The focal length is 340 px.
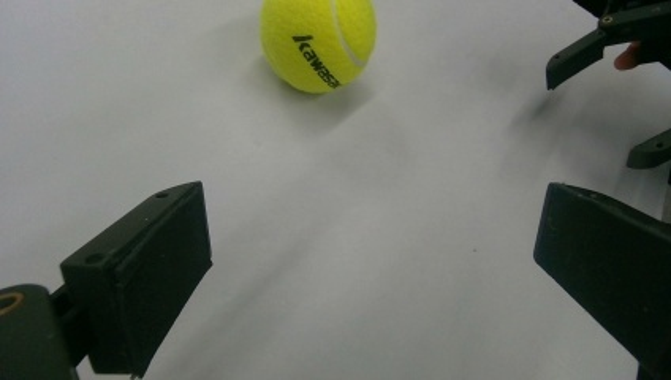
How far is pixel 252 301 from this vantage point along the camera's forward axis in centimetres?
15.6

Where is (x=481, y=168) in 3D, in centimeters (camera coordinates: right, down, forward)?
(10.0, -1.5, 23.4)

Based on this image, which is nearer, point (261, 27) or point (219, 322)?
point (219, 322)

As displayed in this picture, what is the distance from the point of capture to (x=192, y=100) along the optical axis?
0.19 metres

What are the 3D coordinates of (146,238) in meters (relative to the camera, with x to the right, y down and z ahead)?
(-0.038, 0.009, 0.068)

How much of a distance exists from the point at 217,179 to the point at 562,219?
150 mm

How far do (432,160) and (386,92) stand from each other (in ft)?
0.19

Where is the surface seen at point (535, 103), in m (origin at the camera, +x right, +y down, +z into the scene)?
(0.166, -0.072, 0.283)

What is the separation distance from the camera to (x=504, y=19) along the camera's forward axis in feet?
1.06

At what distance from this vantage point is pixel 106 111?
17.7cm

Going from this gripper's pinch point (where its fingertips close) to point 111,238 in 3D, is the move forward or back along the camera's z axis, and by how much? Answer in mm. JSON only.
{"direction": "back", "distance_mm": 46}

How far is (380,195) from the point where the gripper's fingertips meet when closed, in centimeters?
9.1

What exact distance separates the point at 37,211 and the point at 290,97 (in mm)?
138

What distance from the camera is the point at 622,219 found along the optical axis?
2.80 inches

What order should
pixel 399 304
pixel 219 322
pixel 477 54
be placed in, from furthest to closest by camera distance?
pixel 477 54 > pixel 399 304 > pixel 219 322

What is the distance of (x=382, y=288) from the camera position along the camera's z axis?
17.6cm

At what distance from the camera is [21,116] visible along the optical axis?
16.4cm

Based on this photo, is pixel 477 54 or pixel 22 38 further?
pixel 477 54

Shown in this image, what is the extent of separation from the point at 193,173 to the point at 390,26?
196 mm

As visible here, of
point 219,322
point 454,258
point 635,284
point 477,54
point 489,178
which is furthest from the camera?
point 477,54

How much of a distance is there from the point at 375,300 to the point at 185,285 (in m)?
0.11

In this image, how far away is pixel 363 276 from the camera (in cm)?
17.6

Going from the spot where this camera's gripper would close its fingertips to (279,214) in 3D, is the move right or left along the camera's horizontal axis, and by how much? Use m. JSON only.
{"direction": "left", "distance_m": 0.039}

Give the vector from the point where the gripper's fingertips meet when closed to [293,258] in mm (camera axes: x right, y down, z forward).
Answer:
(-31, 32, 59)

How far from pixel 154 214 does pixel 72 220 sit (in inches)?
4.28

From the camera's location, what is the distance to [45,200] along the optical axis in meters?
0.15

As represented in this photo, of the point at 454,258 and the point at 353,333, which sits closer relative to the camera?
the point at 353,333
